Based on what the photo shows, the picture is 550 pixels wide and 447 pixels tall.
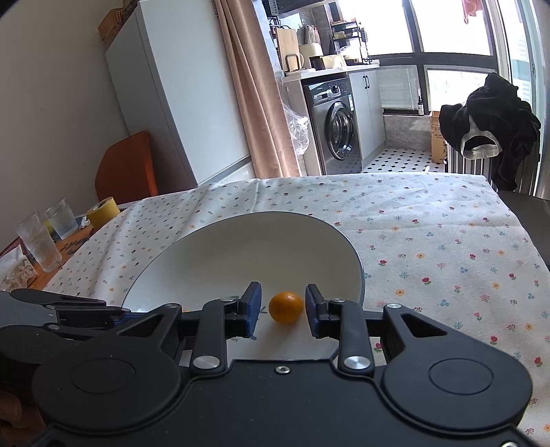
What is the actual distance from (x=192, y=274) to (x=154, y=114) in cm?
93.3

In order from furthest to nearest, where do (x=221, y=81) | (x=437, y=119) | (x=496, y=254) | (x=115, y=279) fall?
(x=437, y=119) > (x=221, y=81) > (x=115, y=279) > (x=496, y=254)

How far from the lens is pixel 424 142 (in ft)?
7.098

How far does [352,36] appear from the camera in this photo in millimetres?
1931

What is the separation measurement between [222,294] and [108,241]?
0.320 metres

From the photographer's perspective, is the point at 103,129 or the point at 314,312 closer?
the point at 314,312

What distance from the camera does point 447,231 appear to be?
0.218m

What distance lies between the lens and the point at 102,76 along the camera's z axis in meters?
0.921

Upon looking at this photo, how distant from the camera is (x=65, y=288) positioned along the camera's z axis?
298mm

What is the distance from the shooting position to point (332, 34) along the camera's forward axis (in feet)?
6.632

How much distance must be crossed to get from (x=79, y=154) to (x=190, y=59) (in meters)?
0.737

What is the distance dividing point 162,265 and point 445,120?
1038 mm

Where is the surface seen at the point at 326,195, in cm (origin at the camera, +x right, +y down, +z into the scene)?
(6.1, -4.4, 34.7)

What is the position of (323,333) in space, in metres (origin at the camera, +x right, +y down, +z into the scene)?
(0.016, 0.040, 0.091)

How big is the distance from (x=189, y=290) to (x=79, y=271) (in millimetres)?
273

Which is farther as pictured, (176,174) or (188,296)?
(176,174)

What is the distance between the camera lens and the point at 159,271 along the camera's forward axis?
0.232 m

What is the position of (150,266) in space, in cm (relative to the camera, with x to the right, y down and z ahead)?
(-13.1, 3.9, 23.0)

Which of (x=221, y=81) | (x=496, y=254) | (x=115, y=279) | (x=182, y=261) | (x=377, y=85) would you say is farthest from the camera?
(x=377, y=85)

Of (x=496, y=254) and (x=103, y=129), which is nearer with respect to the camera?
(x=496, y=254)

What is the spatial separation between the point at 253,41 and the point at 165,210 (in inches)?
37.98

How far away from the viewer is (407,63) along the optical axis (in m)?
1.863

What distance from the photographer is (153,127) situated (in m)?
0.941
